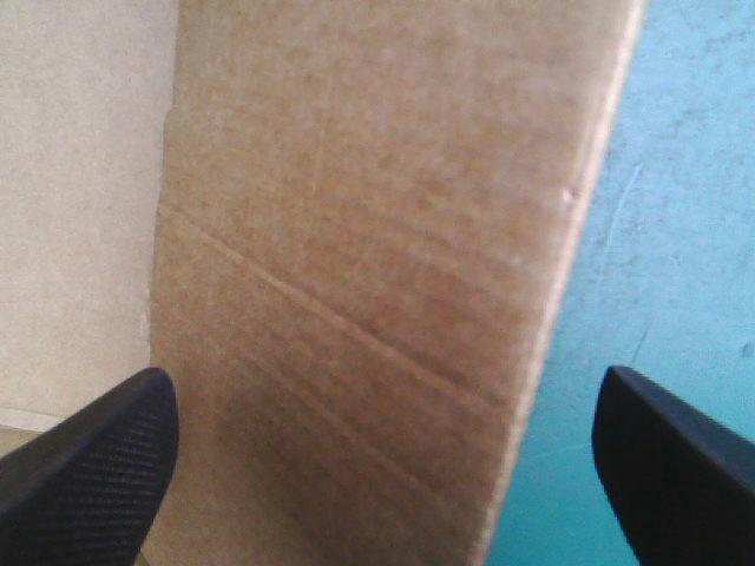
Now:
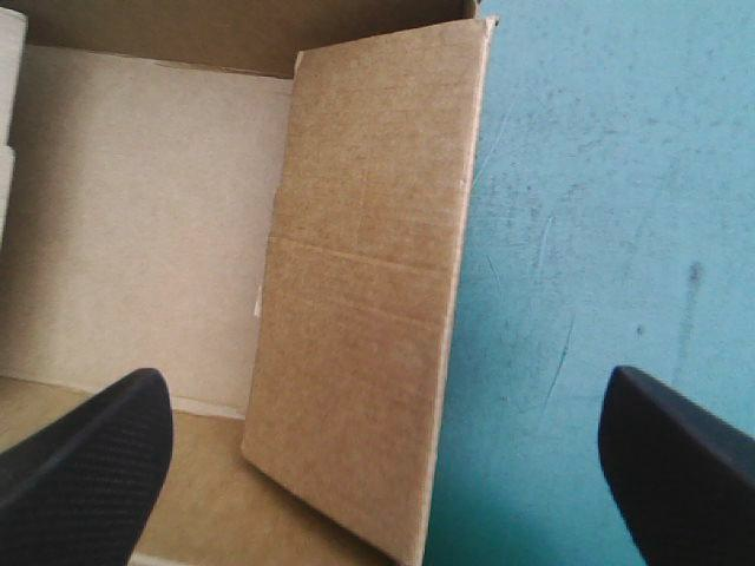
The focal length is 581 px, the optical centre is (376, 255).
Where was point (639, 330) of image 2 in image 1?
[746, 350]
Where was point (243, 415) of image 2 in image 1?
hidden
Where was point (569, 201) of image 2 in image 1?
[673, 137]
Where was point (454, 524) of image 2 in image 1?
out of view
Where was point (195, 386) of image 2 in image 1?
[58, 400]
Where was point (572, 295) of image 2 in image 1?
[653, 292]
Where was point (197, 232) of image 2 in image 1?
[34, 161]
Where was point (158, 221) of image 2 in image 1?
out of view
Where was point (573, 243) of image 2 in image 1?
[668, 210]
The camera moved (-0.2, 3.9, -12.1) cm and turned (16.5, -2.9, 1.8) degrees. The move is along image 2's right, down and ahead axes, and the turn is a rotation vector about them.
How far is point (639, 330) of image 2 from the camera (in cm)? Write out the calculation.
In image 1: (746, 350)
Lens distortion: small
Corrected for the turn = (746, 350) rotated by (-16.5, 2.9, -1.8) degrees = (833, 529)
Parallax in y = 529 - 330 = 199 px
Pixels from centre = 529 - 255 = 274 px
Depth = (focal length * move down - pixels from centre * move ahead) / parallax = (581 * 3.9 - 274 * (-12.1)) / 199 = (2265.9 - (-3315.4)) / 199 = 5581.3 / 199 = 28.0 cm
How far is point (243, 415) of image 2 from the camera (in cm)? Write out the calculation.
In image 1: hidden, so can't triangulate
Depth: about 29.8 cm
